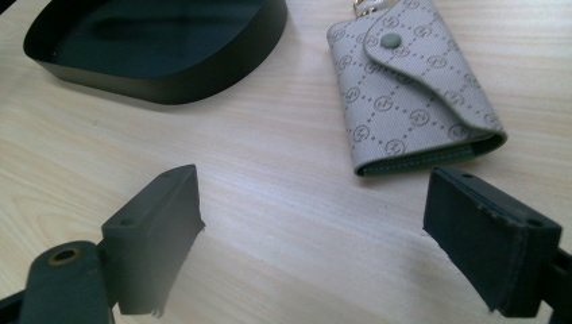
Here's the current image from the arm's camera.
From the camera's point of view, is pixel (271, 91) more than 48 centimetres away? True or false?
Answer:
false
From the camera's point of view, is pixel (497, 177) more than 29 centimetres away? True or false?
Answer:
false
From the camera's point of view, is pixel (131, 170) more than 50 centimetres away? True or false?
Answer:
false
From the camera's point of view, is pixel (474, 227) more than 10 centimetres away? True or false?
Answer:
false
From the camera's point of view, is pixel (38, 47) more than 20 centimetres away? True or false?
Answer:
true
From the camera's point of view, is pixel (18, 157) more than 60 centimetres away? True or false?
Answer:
false
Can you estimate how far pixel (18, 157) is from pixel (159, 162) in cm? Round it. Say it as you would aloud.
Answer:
sixteen centimetres
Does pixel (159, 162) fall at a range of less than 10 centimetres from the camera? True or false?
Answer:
false
